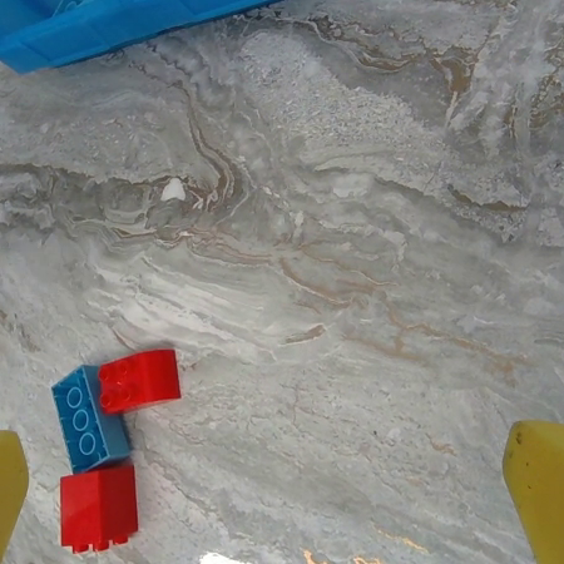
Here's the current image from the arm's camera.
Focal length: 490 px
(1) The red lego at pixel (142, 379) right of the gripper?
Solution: no
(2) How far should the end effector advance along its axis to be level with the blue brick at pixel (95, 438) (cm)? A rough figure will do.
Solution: 16 centimetres
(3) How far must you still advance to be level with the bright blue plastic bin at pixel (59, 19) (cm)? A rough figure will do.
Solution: 35 centimetres
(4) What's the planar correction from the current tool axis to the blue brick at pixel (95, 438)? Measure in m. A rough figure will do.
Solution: 0.10 metres to the left and 0.16 metres down
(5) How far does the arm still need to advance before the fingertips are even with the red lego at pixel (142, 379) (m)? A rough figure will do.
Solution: 0.17 metres
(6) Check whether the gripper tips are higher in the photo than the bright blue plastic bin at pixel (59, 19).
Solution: no
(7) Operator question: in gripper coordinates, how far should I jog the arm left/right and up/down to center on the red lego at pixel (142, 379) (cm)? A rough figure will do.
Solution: 7 centimetres to the left and 12 centimetres down
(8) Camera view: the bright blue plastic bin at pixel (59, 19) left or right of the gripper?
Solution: left
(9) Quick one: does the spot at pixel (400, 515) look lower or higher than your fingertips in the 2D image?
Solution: lower
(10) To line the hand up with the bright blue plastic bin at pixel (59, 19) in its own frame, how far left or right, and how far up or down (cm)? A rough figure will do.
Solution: 15 centimetres to the left and 8 centimetres up
